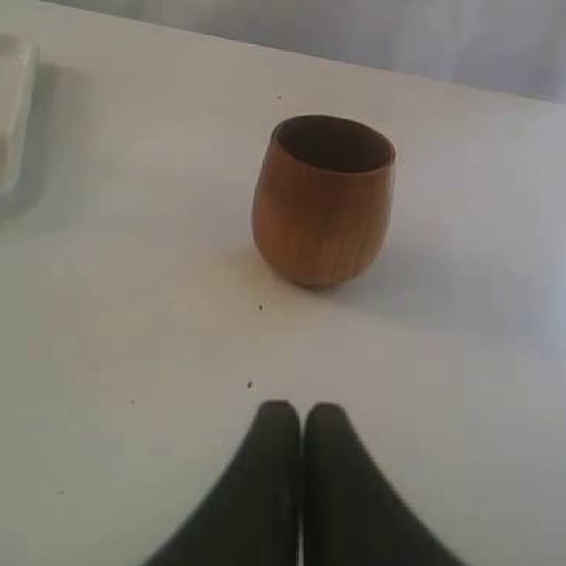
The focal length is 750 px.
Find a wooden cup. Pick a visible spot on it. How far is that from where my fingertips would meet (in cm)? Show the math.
Where the fingertips would meet: pixel (304, 488), depth ≈ 12.0 cm
Wooden cup: pixel (321, 211), depth ≈ 38.5 cm
Ahead = object depth - fingertip depth = 38.5 - 12.0 = 26.5 cm
Right of the fingertips ≈ 1.2 cm
Down from the fingertips ≈ -6.7 cm
Straight-line distance = √(ahead² + right² + down²) = √(26.5² + 1.2² + (-6.7)²) = 27.4 cm
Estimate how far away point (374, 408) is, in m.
0.36
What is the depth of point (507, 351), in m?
0.40
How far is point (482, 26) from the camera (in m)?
0.75
